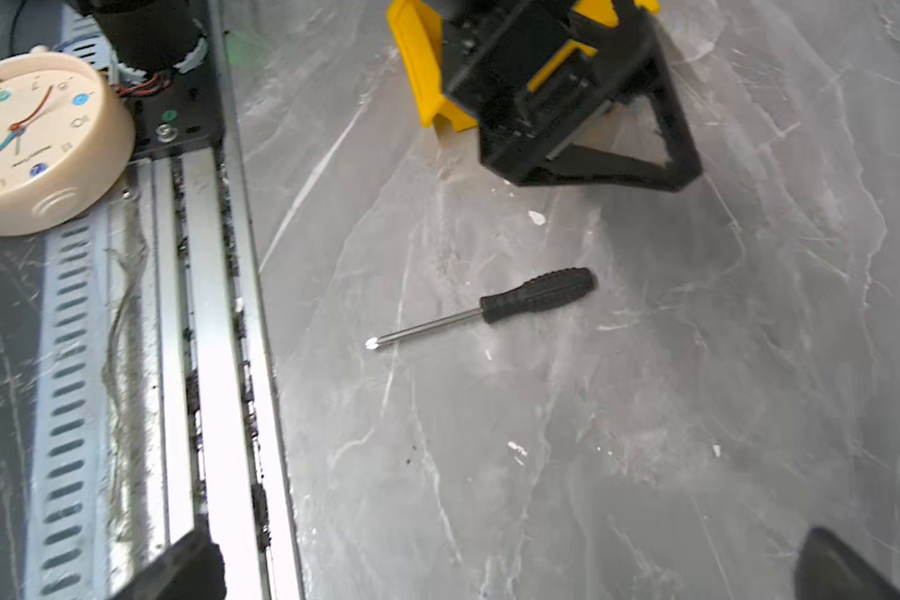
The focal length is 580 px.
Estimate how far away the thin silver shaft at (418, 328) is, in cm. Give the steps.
Physical size ≈ 7.5 cm
Endpoints: (365, 346), (481, 309)
Size in pixels = √((481 − 365)² + (346 − 309)²) = 122 px
Depth = focal length × physical size ÷ size in pixels = 580 × 7.5 ÷ 122 = 35.7 cm
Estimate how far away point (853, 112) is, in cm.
46.5
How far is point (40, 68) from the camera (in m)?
0.429
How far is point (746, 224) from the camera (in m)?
0.410
